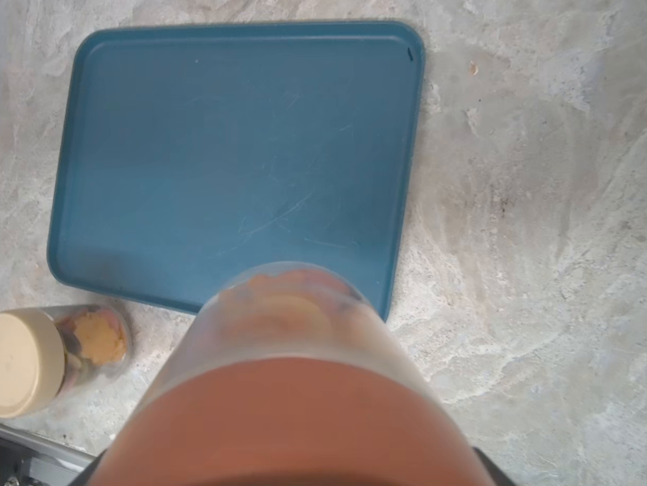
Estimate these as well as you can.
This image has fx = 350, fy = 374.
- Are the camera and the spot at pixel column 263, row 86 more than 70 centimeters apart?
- nope
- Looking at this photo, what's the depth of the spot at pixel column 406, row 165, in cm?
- That's 32.6 centimeters.
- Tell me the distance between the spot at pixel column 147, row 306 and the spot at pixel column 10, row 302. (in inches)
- Roughly 7.8 inches.
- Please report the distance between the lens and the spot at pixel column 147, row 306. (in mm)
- 367 millimeters from the camera.
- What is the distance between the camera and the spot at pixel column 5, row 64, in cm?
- 42.9 centimeters.
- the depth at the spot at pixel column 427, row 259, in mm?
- Estimated at 320 millimeters.
